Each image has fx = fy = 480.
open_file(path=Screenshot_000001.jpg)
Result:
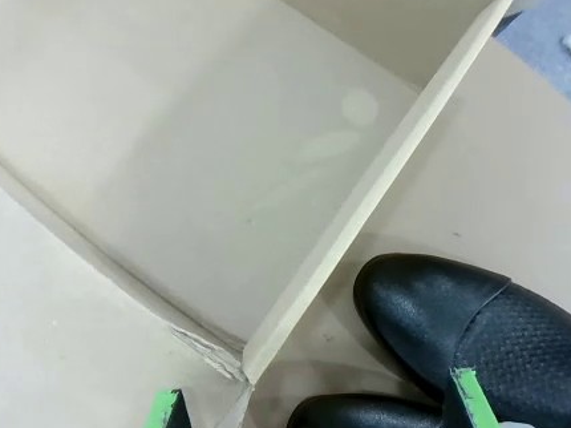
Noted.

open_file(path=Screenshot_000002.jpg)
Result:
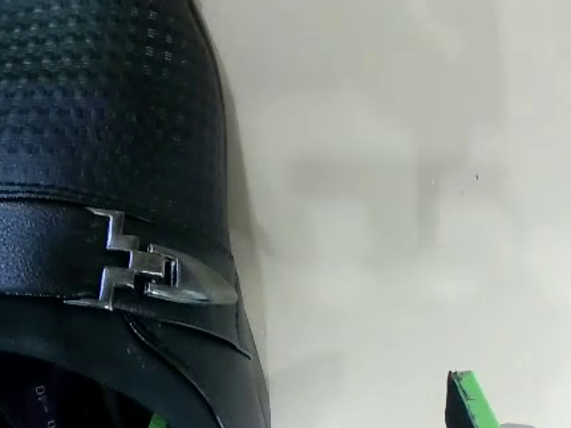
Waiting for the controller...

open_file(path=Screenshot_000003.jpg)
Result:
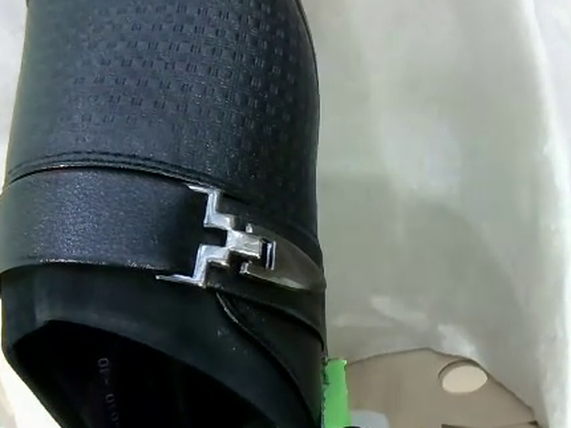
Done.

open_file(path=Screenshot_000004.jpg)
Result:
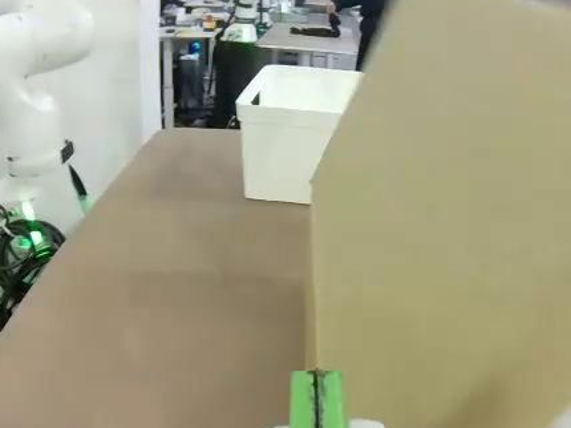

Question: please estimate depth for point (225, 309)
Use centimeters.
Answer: Approximately 48.4 cm

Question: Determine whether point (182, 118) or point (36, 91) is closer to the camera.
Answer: Point (36, 91)

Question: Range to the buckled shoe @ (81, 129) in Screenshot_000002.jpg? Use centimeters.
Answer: Approximately 11.0 cm

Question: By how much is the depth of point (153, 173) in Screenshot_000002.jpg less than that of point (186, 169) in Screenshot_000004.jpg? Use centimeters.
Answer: 65.7 cm

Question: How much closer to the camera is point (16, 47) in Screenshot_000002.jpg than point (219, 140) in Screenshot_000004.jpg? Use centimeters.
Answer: 78.0 cm

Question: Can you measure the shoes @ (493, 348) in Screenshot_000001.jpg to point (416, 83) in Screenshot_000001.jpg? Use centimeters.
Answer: Approximately 17.7 cm

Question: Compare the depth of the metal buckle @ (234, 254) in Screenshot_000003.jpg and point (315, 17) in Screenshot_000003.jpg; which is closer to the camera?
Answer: The metal buckle @ (234, 254) in Screenshot_000003.jpg

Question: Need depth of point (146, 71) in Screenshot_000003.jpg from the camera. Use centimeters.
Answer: Approximately 10.0 cm

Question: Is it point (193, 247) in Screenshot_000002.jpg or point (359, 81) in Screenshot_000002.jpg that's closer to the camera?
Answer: Point (193, 247) in Screenshot_000002.jpg

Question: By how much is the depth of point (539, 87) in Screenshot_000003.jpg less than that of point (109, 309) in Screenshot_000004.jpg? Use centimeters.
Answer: 35.1 cm

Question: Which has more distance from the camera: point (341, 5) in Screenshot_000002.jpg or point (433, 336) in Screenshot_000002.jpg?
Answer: Point (433, 336) in Screenshot_000002.jpg

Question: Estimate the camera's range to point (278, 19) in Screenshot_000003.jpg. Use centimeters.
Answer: Approximately 12.1 cm

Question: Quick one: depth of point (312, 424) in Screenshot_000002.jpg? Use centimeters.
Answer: Approximately 20.4 cm

